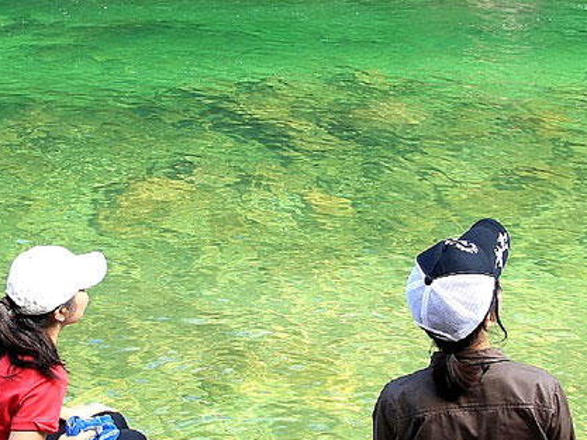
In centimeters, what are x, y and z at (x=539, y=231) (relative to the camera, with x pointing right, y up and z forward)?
(167, -8, 707)

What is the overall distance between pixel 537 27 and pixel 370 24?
229 cm

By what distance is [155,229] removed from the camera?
712 cm

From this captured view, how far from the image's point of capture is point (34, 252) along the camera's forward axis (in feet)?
10.3

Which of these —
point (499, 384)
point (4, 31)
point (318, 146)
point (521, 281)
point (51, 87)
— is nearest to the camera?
point (499, 384)

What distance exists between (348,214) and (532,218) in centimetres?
128

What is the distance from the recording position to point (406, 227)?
7.17 m

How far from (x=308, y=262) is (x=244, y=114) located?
3731 millimetres

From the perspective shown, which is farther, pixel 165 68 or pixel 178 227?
pixel 165 68

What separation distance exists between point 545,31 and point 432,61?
262 centimetres

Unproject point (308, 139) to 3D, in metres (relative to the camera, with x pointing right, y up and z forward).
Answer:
(0.14, 0.71, 9.20)

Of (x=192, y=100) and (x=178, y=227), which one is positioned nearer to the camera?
(x=178, y=227)

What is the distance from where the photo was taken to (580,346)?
5.53 meters

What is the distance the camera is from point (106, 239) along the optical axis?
22.6ft

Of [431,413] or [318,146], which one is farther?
[318,146]

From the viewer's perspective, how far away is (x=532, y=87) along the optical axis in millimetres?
10982

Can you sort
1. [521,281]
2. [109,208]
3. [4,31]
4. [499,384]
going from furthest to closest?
[4,31]
[109,208]
[521,281]
[499,384]

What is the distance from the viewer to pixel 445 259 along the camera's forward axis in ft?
9.04

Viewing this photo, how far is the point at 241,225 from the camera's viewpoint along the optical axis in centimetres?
721

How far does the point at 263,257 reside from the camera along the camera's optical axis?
6.66 m

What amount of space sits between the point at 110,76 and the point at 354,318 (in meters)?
6.61

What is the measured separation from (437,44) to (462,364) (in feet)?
36.1

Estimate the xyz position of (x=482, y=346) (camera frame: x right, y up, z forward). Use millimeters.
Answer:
(501, -337, 2767)
